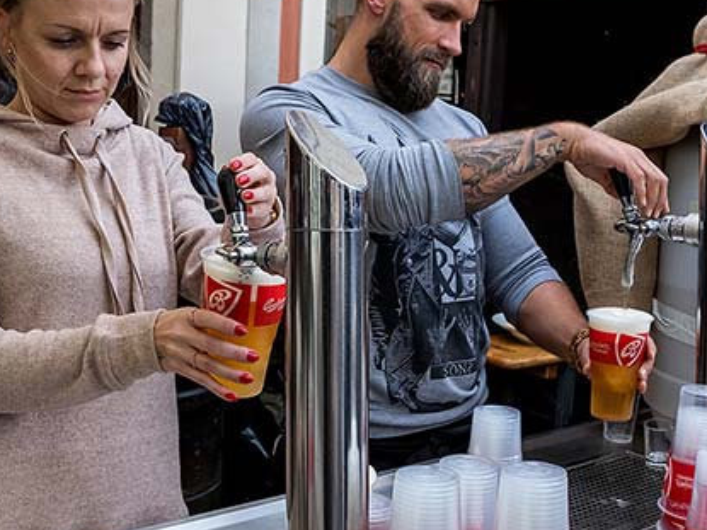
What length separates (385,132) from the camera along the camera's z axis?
213 cm

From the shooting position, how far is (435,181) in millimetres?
1760

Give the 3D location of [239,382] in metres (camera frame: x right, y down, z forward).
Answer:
(-0.12, 0.12, 1.06)

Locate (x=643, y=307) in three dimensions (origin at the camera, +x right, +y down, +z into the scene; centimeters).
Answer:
(47, 7, 165)

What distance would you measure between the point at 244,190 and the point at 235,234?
8.8 inches

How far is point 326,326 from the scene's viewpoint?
33.1 inches

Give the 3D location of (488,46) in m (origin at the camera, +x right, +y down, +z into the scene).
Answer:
(0.53, -0.87, 3.94)

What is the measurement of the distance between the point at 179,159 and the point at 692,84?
0.89 meters

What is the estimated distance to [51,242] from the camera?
58.8 inches

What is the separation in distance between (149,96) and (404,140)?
0.56 metres

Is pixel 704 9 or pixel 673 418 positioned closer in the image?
pixel 673 418

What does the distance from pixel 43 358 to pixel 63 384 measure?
4 centimetres

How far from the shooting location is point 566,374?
3.63m

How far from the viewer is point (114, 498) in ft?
5.06

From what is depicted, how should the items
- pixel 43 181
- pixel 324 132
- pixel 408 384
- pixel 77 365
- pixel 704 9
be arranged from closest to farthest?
pixel 324 132 < pixel 77 365 < pixel 43 181 < pixel 408 384 < pixel 704 9

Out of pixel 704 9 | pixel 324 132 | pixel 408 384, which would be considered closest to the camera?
pixel 324 132

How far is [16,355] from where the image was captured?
51.1 inches

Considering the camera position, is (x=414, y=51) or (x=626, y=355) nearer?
(x=626, y=355)

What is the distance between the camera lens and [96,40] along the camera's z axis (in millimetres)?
1519

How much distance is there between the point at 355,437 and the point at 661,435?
957 mm

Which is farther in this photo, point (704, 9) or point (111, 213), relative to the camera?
point (704, 9)

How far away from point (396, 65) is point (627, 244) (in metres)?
0.73

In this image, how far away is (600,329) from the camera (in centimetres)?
149
